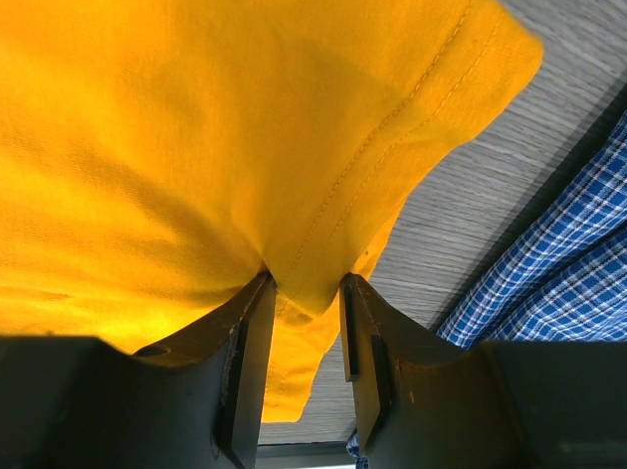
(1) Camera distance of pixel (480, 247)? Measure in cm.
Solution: 17.1 cm
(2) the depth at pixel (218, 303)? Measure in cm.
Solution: 14.6 cm
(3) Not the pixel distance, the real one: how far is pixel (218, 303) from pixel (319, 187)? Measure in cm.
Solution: 6.0 cm
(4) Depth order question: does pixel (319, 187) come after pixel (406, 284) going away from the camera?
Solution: no
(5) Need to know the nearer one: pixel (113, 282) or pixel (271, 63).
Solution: pixel (271, 63)
